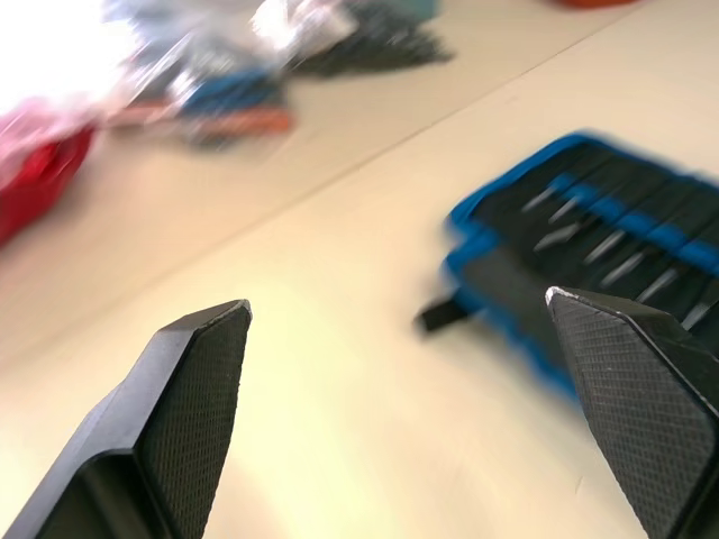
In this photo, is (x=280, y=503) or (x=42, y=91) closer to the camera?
(x=280, y=503)

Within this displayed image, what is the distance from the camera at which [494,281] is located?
21.4 centimetres

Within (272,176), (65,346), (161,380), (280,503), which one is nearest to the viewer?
(161,380)

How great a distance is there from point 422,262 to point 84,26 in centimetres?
32.4

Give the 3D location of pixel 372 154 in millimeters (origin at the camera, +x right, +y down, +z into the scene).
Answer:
(9, -82, 316)

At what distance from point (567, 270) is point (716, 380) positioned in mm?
164

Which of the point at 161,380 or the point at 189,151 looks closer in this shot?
the point at 161,380

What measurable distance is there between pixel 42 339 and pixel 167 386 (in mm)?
195

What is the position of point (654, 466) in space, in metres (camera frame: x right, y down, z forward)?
(0.047, 0.031, 0.069)

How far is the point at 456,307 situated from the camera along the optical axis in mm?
211

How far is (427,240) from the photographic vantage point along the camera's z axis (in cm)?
24.5

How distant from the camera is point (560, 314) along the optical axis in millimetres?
100

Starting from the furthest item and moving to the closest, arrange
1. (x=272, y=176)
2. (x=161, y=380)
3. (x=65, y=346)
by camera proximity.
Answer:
(x=272, y=176)
(x=65, y=346)
(x=161, y=380)

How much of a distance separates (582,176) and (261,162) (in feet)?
0.702

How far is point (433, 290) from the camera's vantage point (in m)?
0.220

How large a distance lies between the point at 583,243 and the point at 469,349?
9.2 cm

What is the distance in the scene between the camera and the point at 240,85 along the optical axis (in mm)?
314

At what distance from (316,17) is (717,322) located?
377 mm

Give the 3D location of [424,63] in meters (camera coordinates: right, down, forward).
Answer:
(0.062, -0.198, 0.425)

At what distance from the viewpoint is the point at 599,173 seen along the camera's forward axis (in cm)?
27.1

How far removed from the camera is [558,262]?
22.1 cm

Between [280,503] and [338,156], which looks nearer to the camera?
[280,503]

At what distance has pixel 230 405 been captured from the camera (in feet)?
0.295
